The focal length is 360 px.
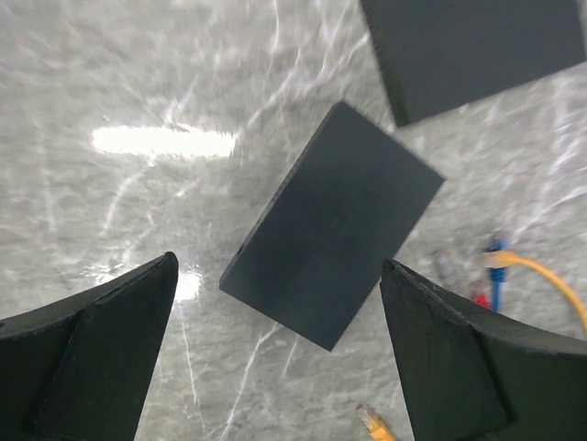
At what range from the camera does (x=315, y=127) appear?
0.27 metres

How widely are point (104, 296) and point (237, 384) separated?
0.735ft

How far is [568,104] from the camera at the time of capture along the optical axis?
0.998 ft

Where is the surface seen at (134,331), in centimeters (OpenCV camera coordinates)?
(-4.9, 3.3, 11.0)

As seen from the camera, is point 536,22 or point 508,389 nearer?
point 508,389

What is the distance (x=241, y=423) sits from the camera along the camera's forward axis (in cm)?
29.7

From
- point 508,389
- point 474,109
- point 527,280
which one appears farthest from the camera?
point 527,280

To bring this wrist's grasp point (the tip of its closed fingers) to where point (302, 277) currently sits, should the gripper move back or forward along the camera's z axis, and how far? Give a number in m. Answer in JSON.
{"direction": "forward", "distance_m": 0.111}

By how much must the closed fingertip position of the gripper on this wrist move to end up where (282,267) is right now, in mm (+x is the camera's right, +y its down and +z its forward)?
(-1, 14, 108)

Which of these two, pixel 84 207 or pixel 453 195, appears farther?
pixel 453 195

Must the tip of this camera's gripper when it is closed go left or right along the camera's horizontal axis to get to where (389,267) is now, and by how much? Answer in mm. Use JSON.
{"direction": "right", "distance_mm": 44}

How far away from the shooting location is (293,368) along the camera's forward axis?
0.976 ft

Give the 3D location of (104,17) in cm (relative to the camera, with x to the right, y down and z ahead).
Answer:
(-12.7, -13.8, 24.0)

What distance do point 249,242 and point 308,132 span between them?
0.09 m

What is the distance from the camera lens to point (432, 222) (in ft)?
0.98

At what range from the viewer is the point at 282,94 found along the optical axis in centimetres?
26.5

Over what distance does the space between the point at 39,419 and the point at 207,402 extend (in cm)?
24.3

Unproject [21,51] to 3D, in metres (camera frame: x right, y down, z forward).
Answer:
(-0.179, -0.113, 0.235)

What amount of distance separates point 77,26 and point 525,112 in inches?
13.67

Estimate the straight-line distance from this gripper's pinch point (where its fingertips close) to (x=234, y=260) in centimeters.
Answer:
11.9

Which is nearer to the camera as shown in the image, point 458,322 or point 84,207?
point 458,322

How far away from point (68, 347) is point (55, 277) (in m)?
0.22

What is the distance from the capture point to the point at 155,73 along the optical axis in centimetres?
25.0

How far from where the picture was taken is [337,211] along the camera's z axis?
258mm

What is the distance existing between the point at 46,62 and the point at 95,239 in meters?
0.12

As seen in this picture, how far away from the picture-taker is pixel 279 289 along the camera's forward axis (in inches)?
10.20

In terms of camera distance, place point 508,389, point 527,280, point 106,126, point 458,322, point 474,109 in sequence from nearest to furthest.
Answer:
point 508,389 < point 458,322 < point 106,126 < point 474,109 < point 527,280
